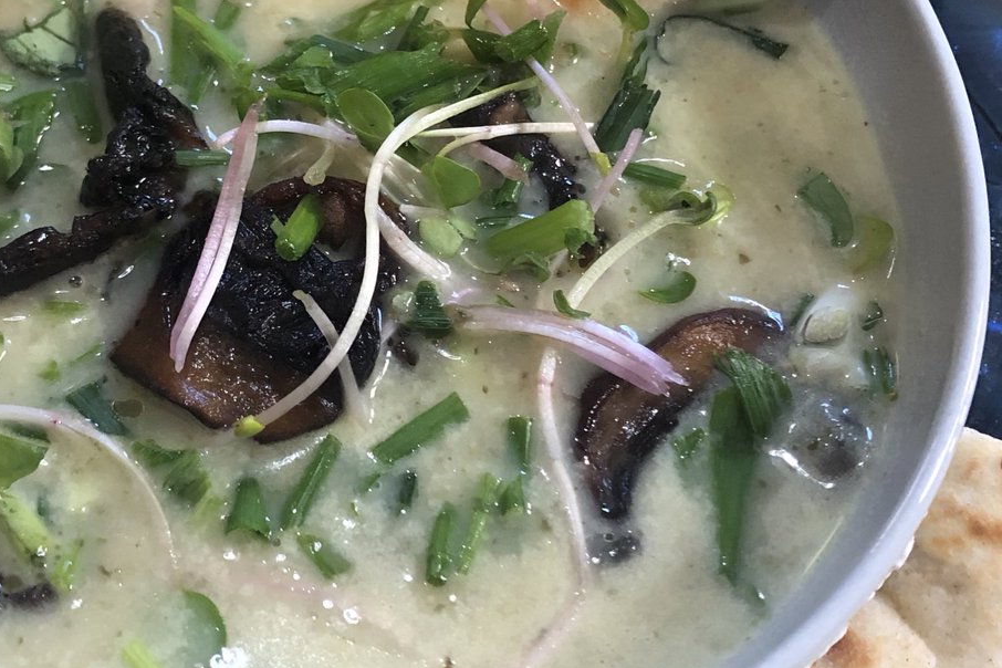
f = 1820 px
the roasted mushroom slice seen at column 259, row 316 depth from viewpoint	7.0 inches
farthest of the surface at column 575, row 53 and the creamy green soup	the surface at column 575, row 53
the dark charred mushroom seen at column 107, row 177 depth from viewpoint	7.3 inches
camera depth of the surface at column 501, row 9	8.1 inches
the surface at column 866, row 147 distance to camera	7.6 inches
